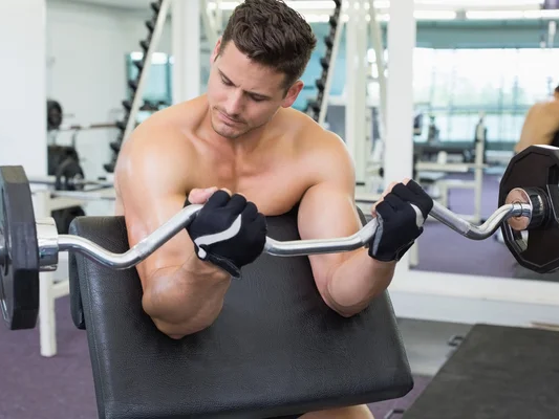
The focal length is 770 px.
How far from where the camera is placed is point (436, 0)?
5.36 m

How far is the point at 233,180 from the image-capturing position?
5.42 feet

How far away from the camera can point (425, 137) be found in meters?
9.07

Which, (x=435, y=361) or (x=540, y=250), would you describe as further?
(x=435, y=361)

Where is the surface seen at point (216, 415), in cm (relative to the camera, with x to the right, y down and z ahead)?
(-12, 39, 145)

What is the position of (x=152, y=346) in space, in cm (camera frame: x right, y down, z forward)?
(-24, 26, 145)

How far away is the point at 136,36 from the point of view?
219 inches

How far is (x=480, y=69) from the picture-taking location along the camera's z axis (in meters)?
9.05

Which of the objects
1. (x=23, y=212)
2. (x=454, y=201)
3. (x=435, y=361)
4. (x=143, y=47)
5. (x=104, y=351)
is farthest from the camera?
(x=454, y=201)

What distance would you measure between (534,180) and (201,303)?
0.67 metres

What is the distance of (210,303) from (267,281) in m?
0.22

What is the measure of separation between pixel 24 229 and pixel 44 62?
4294 millimetres

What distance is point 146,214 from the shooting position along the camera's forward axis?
149 cm

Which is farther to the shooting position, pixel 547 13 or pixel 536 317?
pixel 547 13

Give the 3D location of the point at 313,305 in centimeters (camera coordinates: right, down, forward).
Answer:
(7, 20, 159)

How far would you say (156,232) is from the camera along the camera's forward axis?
1.10m

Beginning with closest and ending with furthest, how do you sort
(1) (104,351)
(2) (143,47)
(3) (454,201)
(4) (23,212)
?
(4) (23,212) < (1) (104,351) < (2) (143,47) < (3) (454,201)

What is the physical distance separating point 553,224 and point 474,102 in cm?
872

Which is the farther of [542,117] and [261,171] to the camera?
[542,117]

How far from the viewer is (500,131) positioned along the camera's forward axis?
1068cm

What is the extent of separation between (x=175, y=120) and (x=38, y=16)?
3.75m

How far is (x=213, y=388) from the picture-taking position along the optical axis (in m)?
1.46

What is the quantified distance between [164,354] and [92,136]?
4.33 m
